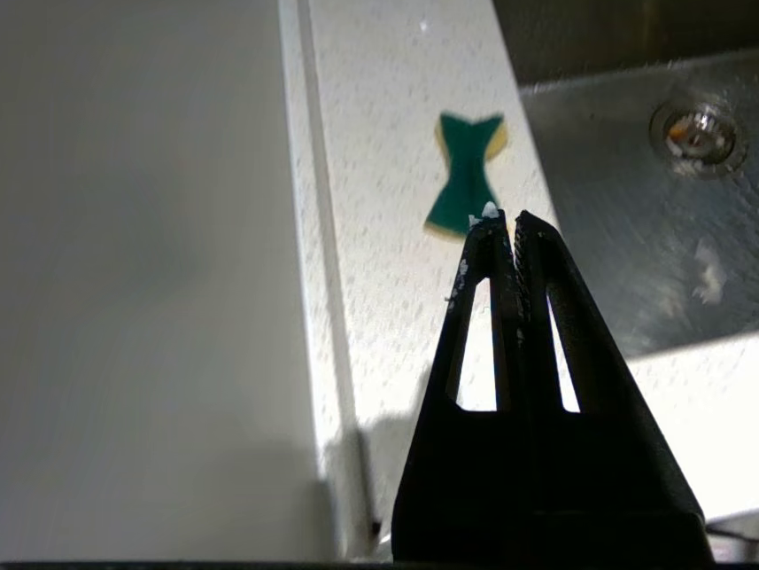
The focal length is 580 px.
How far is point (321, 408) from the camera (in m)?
0.324
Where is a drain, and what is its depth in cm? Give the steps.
Position in the image: (695, 136)
Edges: (651, 138), (743, 140)
Apparent size = √((743 − 651)² + (140 − 138)²) = 92 px
Real size ≈ 10.6 cm
Depth = focal length × real size ÷ apparent size = 580 × 10.6 ÷ 92 = 66.8 cm
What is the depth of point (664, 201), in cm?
63.9
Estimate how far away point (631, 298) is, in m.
0.593
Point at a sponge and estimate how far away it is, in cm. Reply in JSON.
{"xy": [471, 141], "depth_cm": 40.8}
